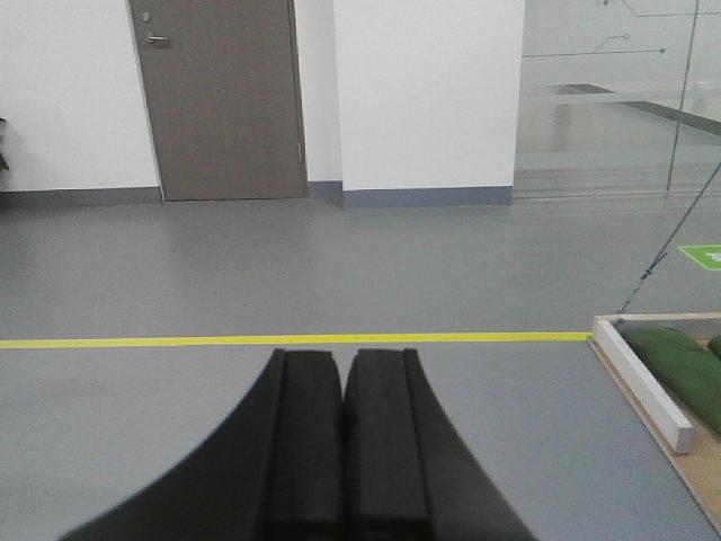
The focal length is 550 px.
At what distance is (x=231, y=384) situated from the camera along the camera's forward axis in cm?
166.8

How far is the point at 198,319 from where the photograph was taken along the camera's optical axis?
6.741 ft

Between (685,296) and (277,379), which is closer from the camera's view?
(277,379)

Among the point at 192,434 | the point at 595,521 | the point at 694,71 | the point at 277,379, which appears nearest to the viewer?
the point at 277,379

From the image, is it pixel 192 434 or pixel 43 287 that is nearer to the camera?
pixel 192 434

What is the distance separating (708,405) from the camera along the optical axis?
136.9 centimetres

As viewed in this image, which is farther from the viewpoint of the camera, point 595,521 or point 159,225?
point 159,225

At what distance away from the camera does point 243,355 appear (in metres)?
1.814

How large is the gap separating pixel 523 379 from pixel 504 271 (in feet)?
2.516

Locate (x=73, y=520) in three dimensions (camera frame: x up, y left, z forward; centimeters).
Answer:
(-59.4, 59.2, 121.2)

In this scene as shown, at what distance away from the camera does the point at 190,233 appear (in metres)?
2.933

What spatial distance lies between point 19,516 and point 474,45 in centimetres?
267.3

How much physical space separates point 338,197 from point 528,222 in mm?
1141

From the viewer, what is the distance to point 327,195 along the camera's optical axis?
3428mm

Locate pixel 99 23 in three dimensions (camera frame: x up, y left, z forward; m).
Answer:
(1.245, 1.378, 3.123)

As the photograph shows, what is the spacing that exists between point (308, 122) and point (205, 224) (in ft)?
2.784

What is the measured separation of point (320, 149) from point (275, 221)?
575 mm

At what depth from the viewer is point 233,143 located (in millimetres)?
3338

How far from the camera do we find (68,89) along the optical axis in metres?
3.258

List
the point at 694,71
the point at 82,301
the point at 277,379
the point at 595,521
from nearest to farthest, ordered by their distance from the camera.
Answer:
the point at 277,379, the point at 595,521, the point at 82,301, the point at 694,71

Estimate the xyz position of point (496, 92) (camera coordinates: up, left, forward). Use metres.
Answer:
(0.806, -0.785, 2.932)

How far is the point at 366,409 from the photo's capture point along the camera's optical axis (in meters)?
0.104

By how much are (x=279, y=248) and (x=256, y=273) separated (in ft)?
0.948
